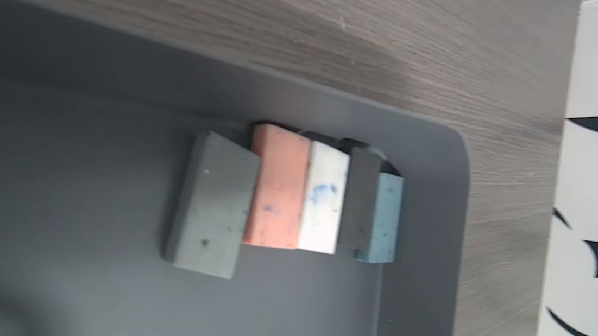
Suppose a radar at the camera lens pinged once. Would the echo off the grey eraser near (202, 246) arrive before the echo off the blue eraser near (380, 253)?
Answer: yes
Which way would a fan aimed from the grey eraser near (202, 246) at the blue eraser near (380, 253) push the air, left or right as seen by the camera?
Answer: right
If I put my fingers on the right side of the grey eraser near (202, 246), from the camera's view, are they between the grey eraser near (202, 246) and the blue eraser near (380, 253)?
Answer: yes
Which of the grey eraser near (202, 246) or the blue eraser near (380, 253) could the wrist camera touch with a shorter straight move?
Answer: the grey eraser
